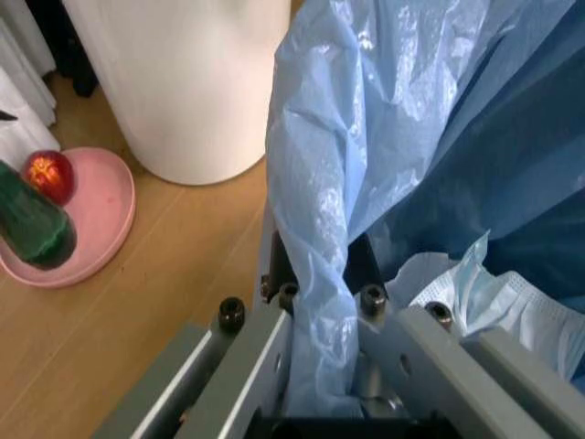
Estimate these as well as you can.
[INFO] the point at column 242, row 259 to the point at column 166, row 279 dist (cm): 13
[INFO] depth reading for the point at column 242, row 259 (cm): 52
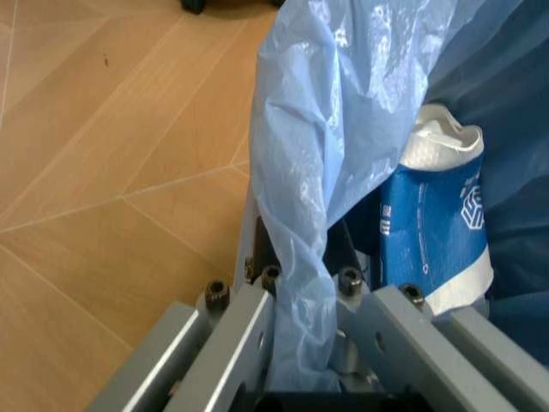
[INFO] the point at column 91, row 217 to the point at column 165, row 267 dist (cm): 15
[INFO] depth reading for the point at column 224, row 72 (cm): 64
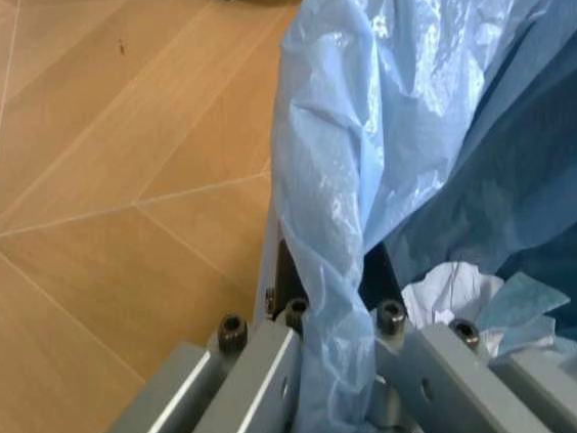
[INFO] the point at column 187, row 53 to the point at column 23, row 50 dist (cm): 30
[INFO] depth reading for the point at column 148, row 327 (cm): 45
